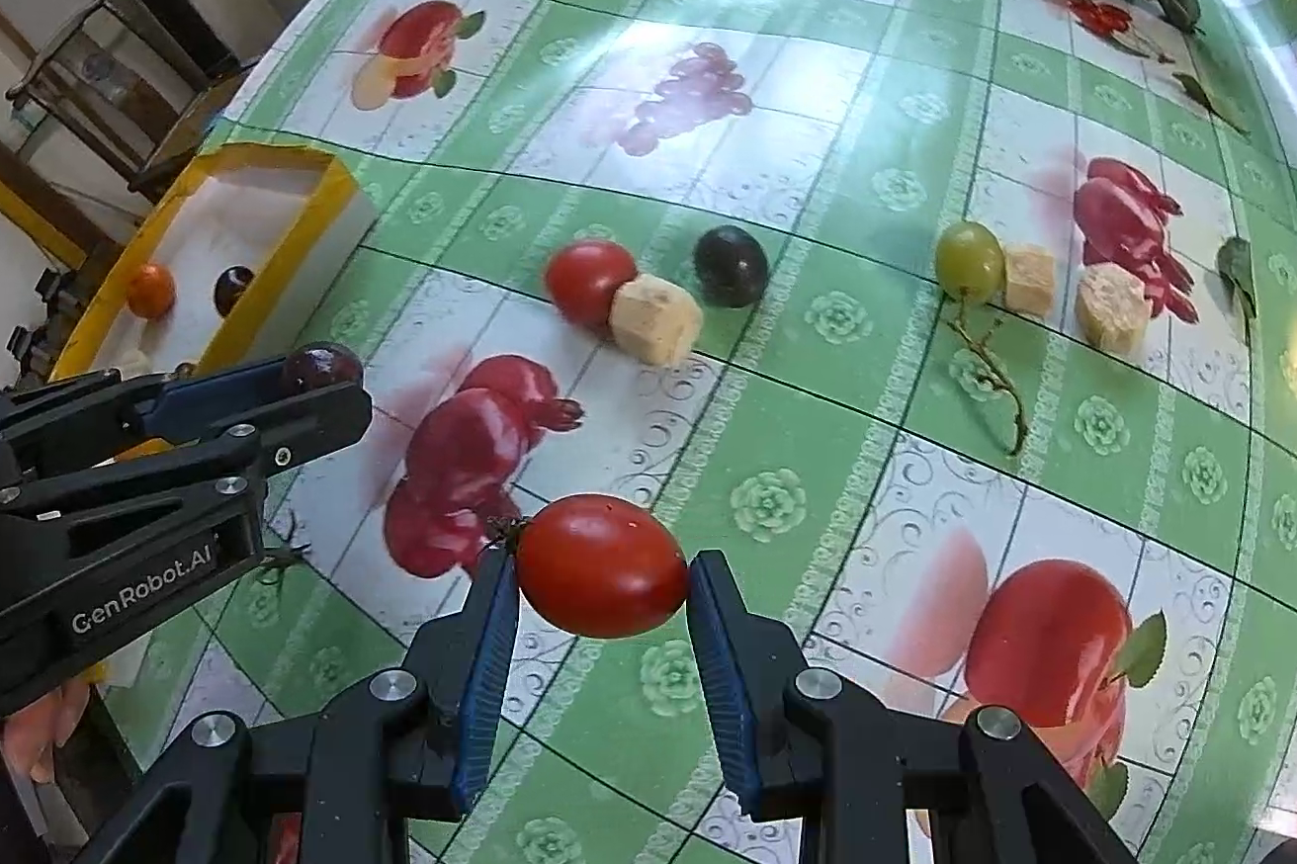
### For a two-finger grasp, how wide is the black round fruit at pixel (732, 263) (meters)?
about 0.025 m

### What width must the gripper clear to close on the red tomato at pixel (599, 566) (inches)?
about 1.3 in

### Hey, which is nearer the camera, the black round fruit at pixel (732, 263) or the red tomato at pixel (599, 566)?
the red tomato

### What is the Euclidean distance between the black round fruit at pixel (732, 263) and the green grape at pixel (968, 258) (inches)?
about 3.2 in

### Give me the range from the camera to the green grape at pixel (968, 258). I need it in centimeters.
about 16.7 cm

